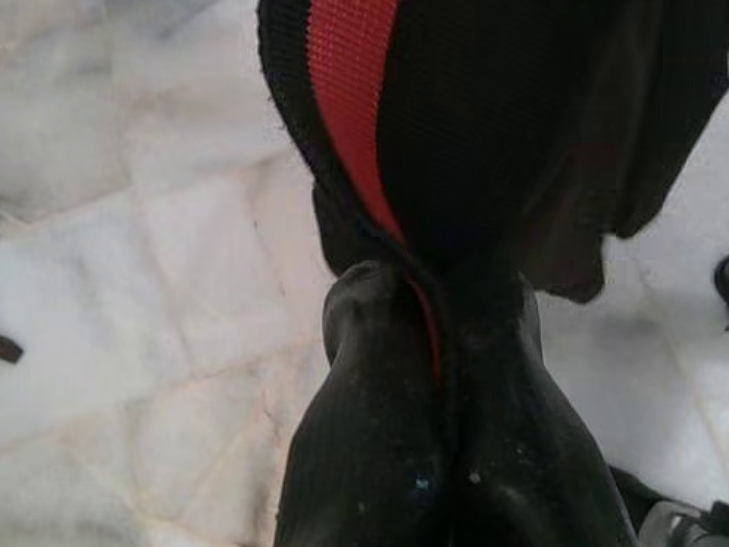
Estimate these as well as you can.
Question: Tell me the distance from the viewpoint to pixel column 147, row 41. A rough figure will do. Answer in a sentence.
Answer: From where the picture was taken, pixel column 147, row 41 is about 84 centimeters away.

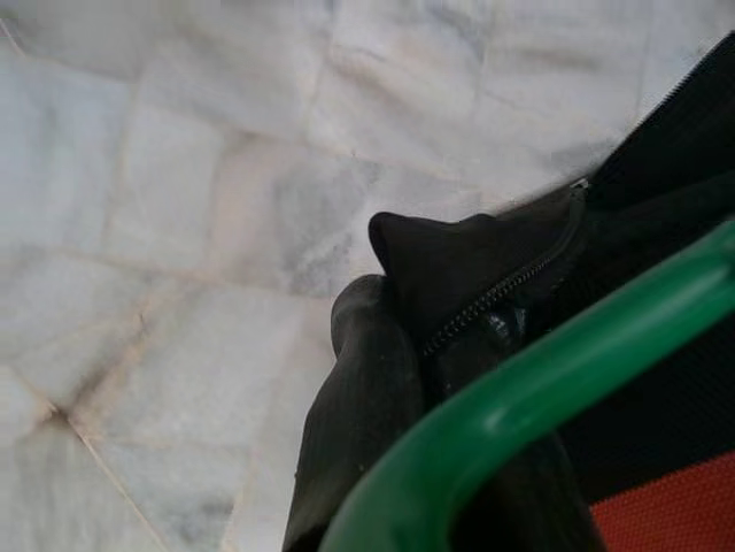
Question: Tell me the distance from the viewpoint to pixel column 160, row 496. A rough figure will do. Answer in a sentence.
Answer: From where the picture was taken, pixel column 160, row 496 is about 60 centimeters away.

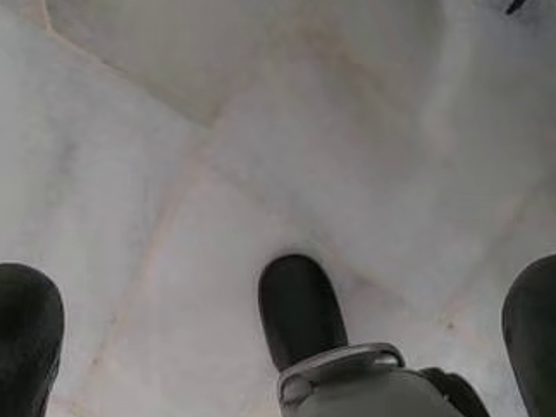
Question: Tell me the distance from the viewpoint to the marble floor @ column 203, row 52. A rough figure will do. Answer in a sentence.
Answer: From where the picture was taken, the marble floor @ column 203, row 52 is about 61 centimeters away.

